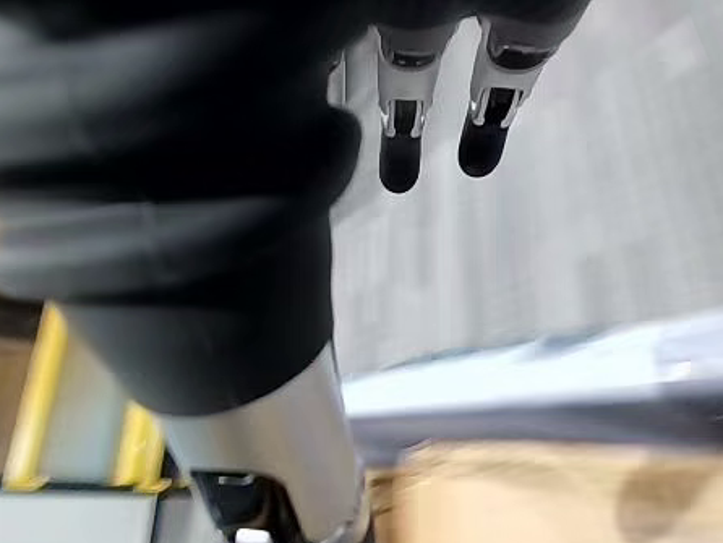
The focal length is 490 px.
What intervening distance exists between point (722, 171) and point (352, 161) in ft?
2.182

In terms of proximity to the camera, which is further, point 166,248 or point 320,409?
point 320,409

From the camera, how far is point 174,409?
0.086 m

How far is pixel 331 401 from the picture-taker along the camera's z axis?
0.336ft

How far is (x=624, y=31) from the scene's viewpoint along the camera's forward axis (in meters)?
0.723

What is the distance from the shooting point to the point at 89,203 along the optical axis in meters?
0.060

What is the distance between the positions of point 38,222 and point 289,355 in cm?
4.1

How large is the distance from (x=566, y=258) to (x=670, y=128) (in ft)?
0.705

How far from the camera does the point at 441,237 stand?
987 mm

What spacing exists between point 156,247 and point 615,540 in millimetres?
147

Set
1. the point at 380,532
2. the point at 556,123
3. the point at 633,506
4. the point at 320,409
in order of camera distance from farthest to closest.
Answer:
the point at 556,123 > the point at 380,532 > the point at 633,506 > the point at 320,409

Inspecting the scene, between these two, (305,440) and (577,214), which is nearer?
(305,440)

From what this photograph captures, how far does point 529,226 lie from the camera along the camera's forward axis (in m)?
0.801

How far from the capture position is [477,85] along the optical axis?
13.8 centimetres

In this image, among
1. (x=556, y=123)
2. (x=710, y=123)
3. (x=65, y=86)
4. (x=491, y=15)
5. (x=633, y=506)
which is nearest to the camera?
(x=65, y=86)

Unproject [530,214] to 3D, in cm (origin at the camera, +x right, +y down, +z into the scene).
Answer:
(27.9, -9.3, 80.6)

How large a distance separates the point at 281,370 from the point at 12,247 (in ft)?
0.140

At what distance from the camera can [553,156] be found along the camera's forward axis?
2.586 ft

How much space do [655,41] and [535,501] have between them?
74.1 cm

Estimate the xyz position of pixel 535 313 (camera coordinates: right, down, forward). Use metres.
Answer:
(0.269, 0.065, 0.758)

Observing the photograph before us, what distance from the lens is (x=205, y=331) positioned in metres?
0.074

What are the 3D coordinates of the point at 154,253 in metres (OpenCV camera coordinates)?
(-0.026, -0.002, 0.063)

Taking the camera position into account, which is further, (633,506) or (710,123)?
(710,123)
